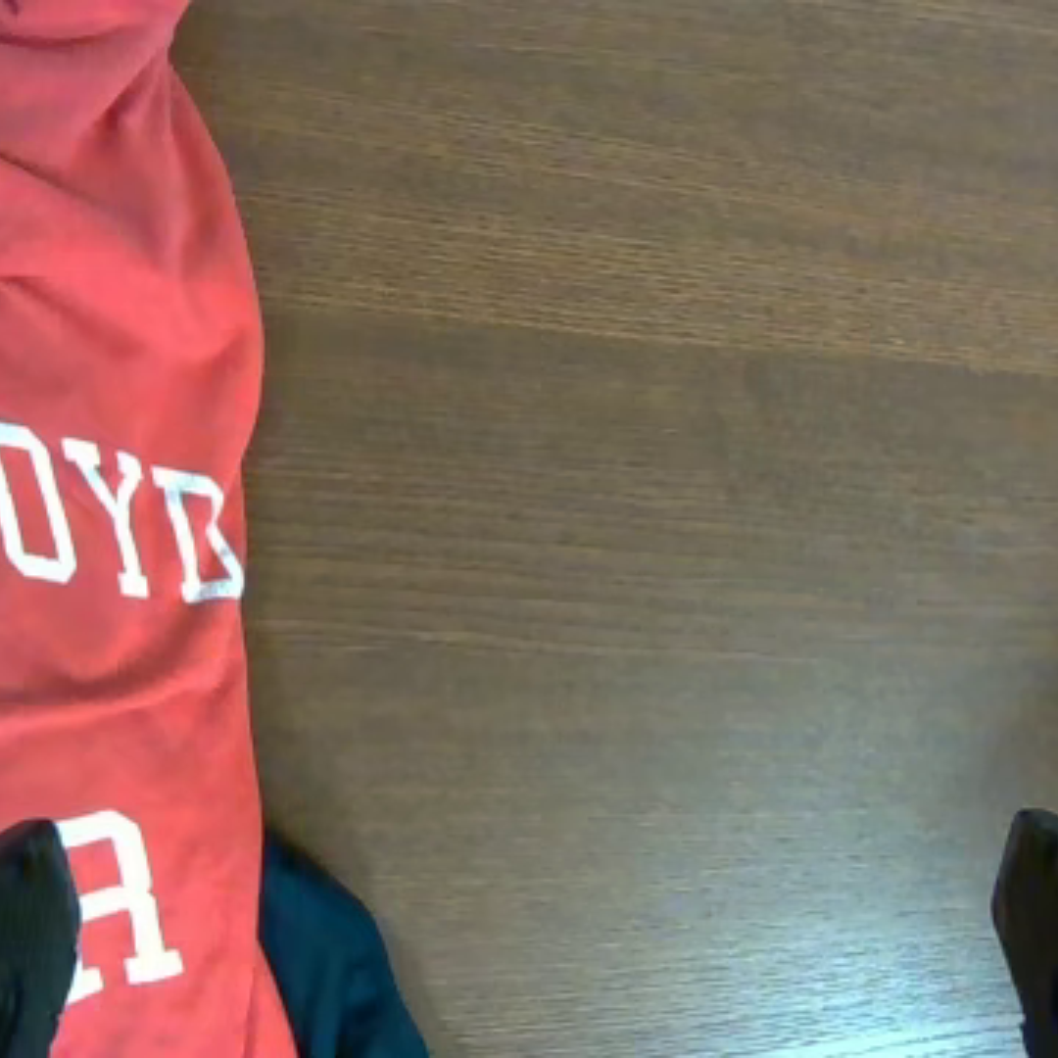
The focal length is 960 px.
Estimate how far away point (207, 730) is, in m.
0.268
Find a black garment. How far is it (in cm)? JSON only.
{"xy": [348, 1015], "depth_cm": 28.7}
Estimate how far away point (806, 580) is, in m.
0.327
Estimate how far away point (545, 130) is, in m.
0.309
